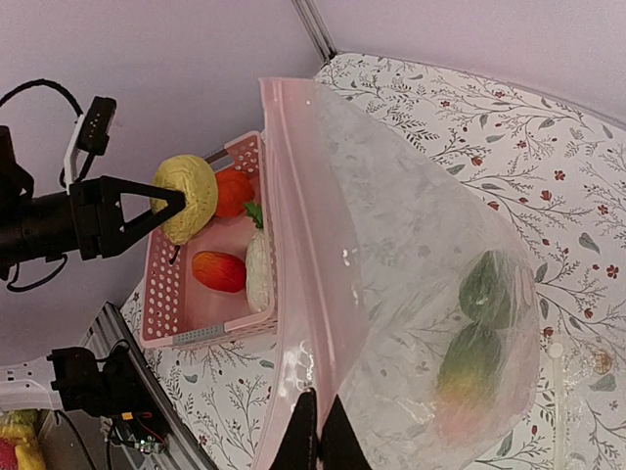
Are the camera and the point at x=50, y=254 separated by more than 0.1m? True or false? true
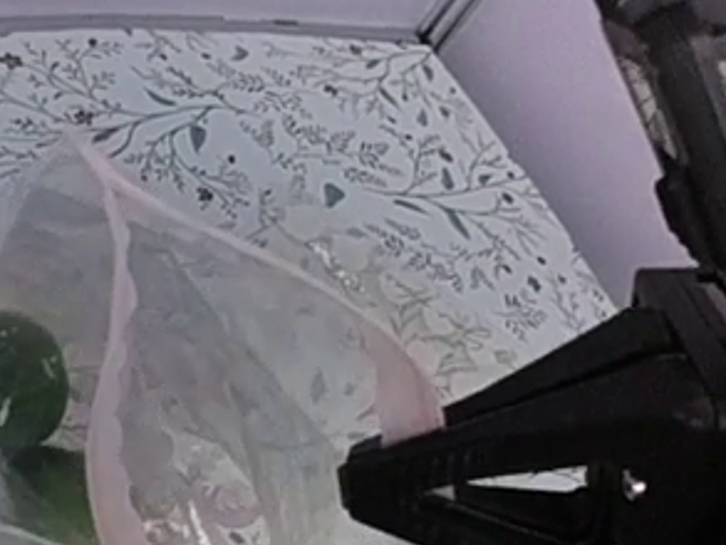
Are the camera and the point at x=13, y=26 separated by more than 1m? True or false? false
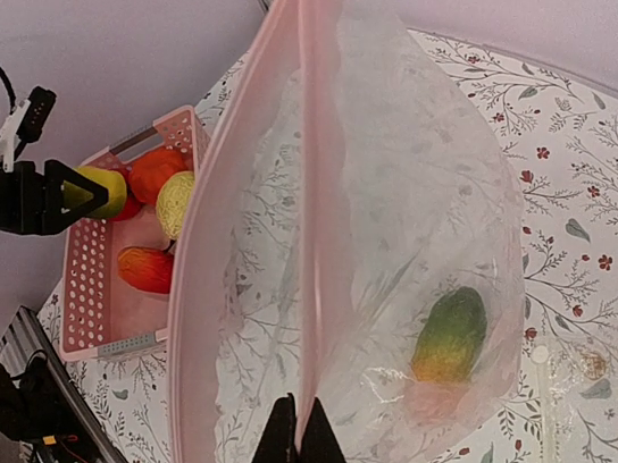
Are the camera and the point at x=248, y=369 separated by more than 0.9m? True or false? false
